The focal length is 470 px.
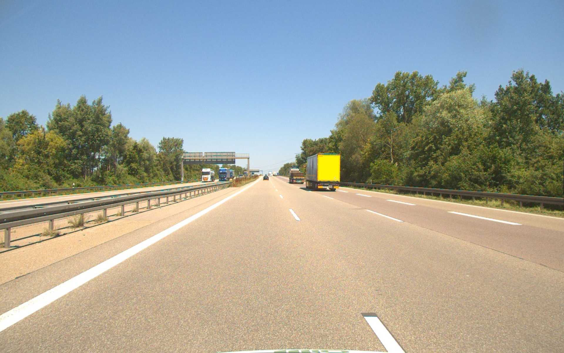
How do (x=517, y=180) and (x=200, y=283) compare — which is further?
(x=517, y=180)

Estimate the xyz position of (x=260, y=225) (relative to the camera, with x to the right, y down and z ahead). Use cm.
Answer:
(-84, 157, 1512)

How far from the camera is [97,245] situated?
10.5m

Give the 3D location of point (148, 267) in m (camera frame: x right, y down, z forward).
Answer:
(-2.31, 1.50, 7.92)

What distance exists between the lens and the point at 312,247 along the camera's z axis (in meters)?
10.4

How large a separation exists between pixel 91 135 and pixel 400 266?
73.1 metres

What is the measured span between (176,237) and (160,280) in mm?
4930

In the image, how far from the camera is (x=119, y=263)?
829 centimetres

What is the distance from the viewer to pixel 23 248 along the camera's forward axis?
32.9 ft

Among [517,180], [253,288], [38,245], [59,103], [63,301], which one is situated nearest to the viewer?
[63,301]

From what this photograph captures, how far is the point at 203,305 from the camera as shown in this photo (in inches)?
228

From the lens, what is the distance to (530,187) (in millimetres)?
26754

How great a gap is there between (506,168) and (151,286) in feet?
103

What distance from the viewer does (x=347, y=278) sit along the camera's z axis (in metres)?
7.32

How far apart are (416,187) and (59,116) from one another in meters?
57.6

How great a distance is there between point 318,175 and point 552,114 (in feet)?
128

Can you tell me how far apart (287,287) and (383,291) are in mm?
1323

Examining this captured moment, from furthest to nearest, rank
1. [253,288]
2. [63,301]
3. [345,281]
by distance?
1. [345,281]
2. [253,288]
3. [63,301]

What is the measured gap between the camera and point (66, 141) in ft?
237

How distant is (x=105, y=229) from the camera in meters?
13.7

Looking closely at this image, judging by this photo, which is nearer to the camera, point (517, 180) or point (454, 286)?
point (454, 286)

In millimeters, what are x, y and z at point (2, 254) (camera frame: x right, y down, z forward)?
(-5620, 1512, 9392)

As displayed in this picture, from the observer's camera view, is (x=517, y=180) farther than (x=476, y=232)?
Yes
